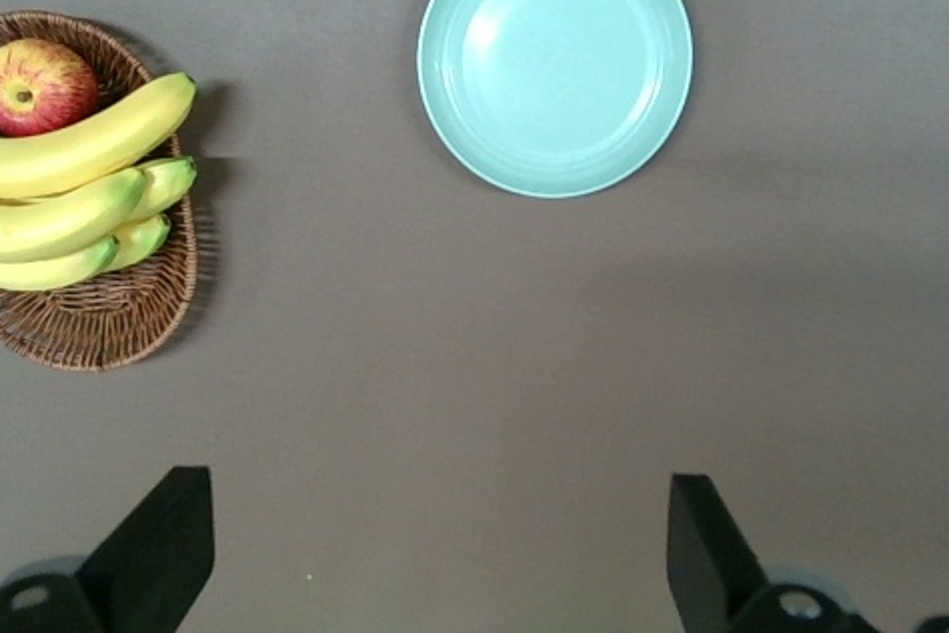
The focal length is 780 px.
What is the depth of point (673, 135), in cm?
59.2
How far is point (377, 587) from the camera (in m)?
0.686
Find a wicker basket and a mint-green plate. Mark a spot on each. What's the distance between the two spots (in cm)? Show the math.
Wicker basket: at (85, 317), depth ~ 63.0 cm
Mint-green plate: at (555, 59), depth ~ 57.8 cm
Difference across the image ~ 42.8 cm
Depth difference = 63.0 - 57.8 = 5.2 cm
Total distance = sqrt(difference across the image**2 + depth difference**2) = sqrt(42.8**2 + 5.2**2) = 43.1 cm
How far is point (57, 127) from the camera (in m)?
0.542
